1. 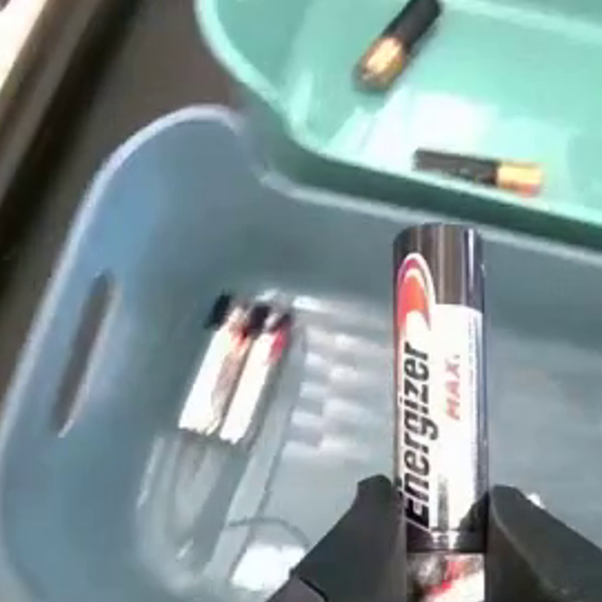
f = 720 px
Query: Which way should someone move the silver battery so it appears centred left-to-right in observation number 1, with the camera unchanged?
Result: left
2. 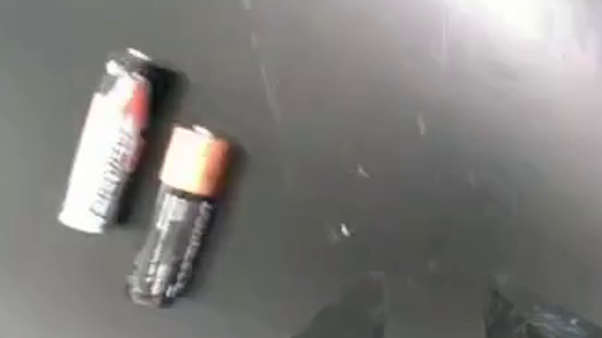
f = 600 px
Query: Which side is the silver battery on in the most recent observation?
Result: left
